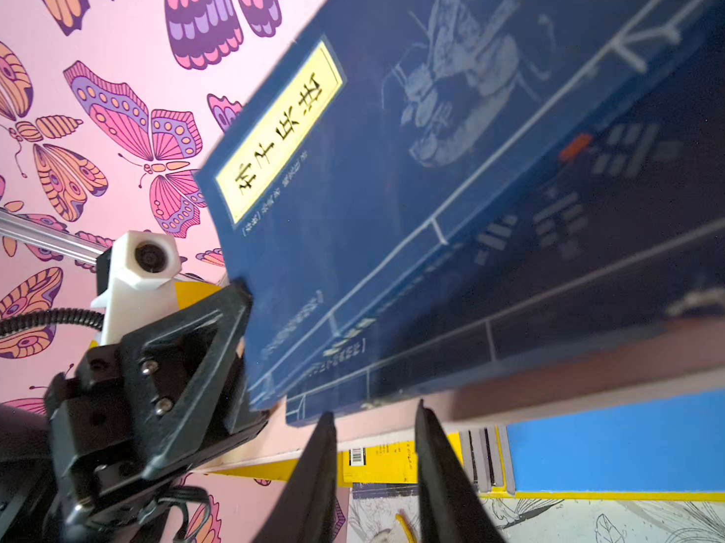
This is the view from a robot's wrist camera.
What's the distance from the claw tips to the yellow title label @ (269, 146)? Measure in m. Round it.
about 0.13 m
Let me know the depth of the blue board @ (704, 202). Measure in m. Round it.
about 0.05 m
Relative to the gripper, is the blue board @ (704, 202) on the left? Yes or no?
no
